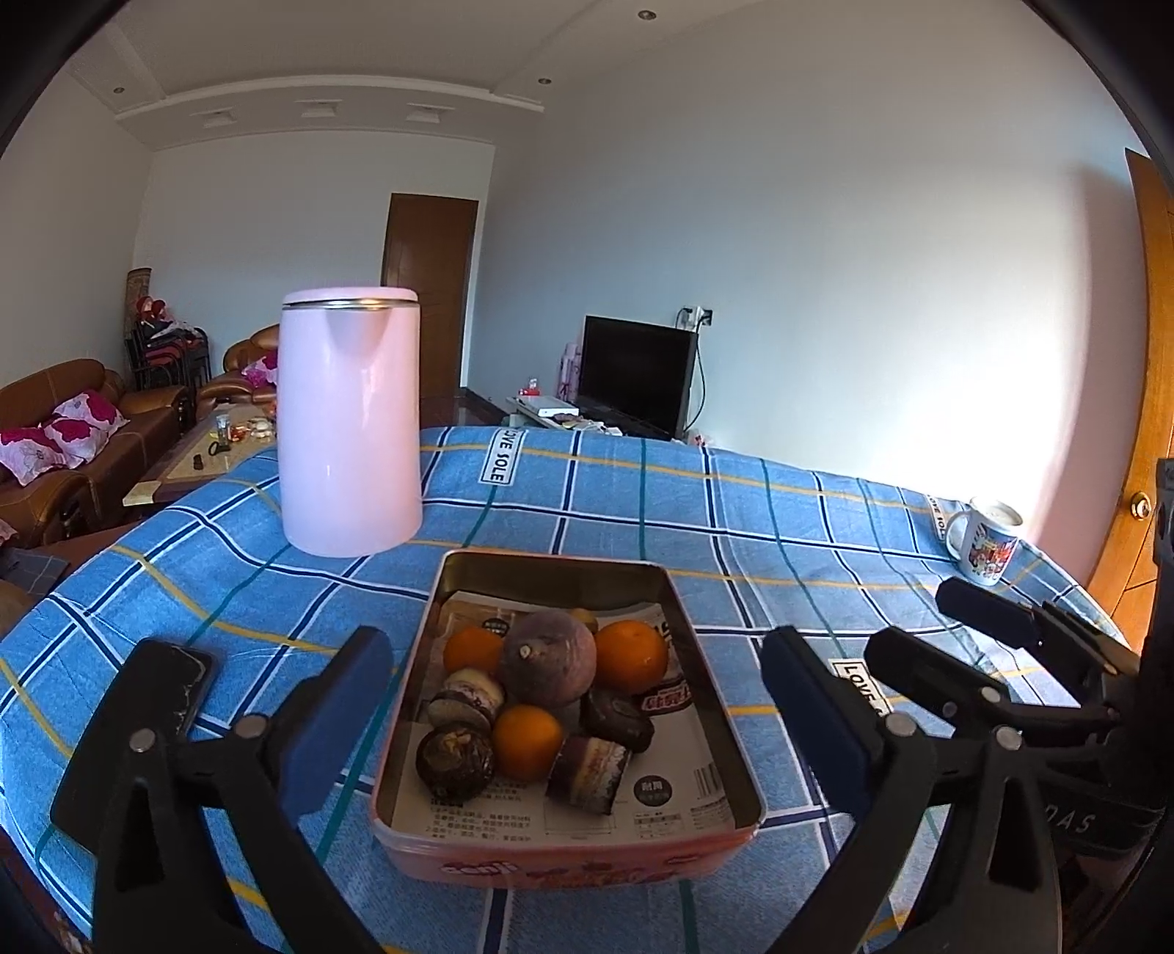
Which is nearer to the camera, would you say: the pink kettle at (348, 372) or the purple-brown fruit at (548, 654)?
The purple-brown fruit
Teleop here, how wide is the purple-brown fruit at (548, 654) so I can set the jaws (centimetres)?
About 4.6 cm
